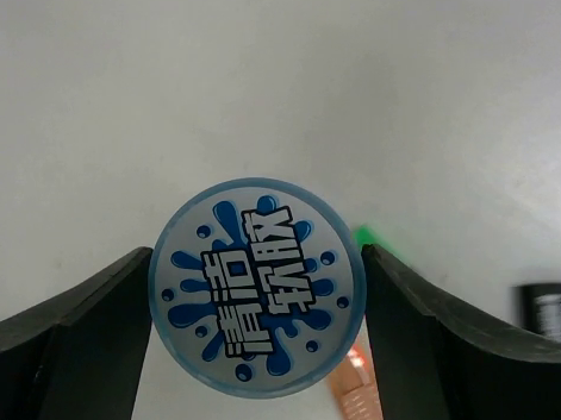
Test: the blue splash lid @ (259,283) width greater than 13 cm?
no
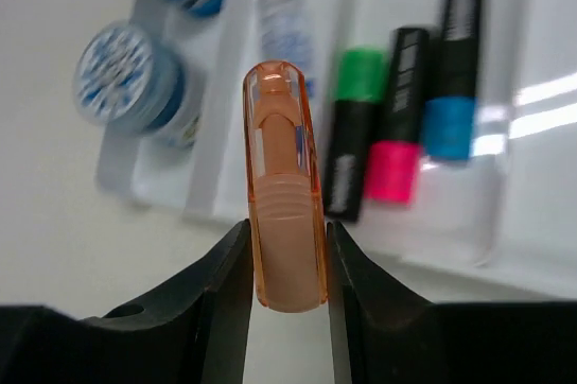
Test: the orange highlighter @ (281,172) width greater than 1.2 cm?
yes
